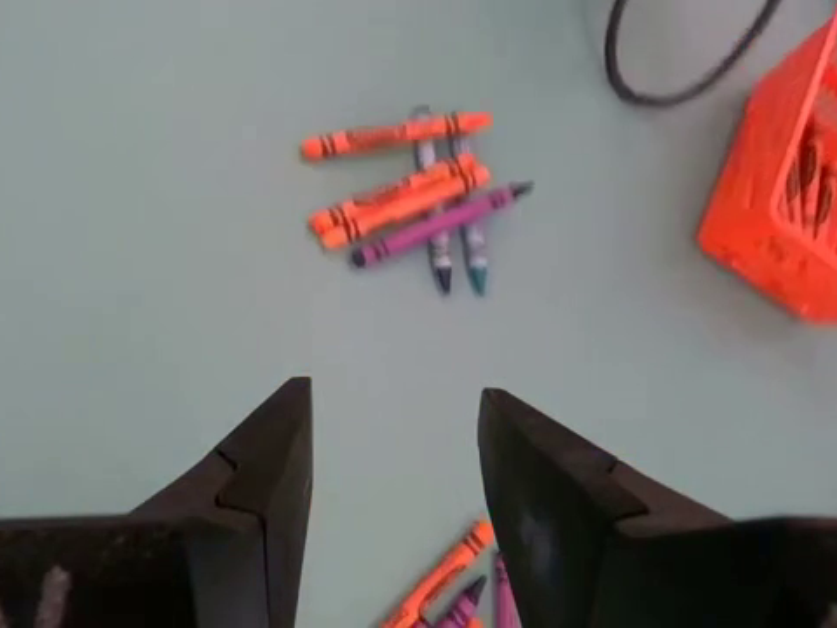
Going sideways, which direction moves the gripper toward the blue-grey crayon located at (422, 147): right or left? right
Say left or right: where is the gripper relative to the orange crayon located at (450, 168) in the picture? left
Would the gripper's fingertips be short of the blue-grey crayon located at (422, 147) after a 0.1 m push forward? yes
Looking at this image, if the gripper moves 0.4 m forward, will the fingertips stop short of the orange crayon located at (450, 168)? no
